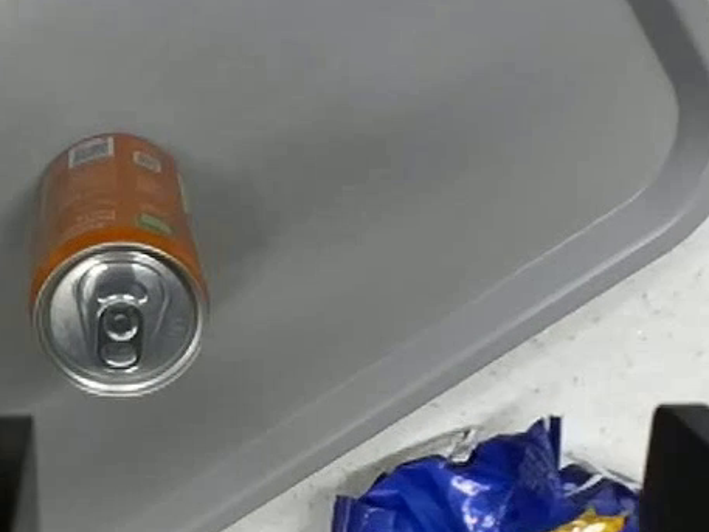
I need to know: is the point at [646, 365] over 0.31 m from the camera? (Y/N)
Y

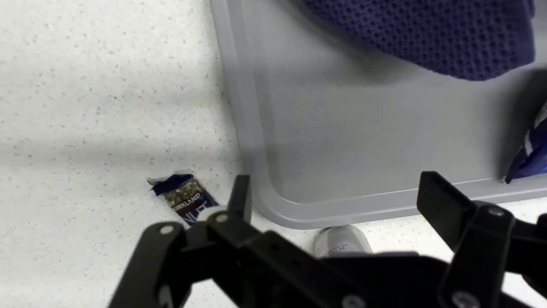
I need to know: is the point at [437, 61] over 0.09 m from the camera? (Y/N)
Y

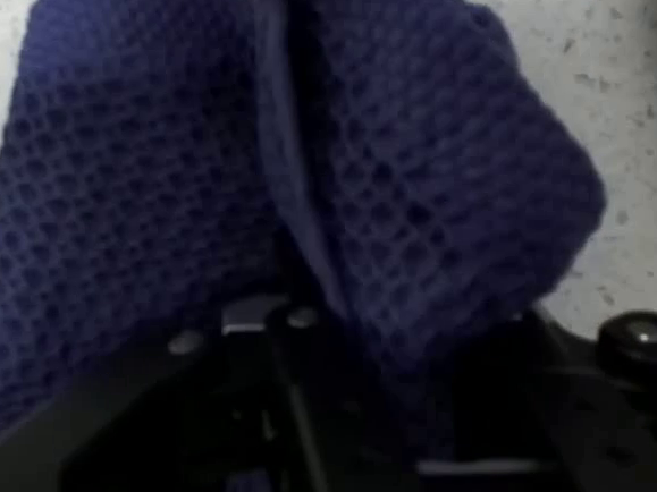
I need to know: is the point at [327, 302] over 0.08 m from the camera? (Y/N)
Y

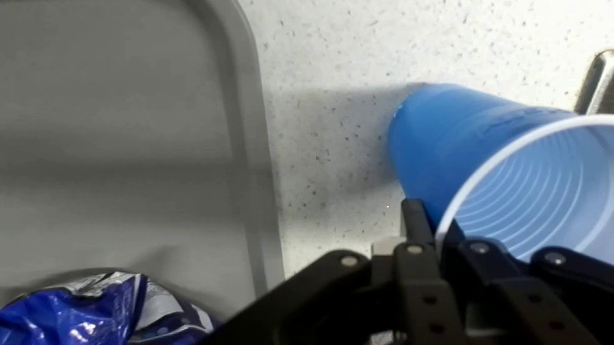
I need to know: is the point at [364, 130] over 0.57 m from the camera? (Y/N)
N

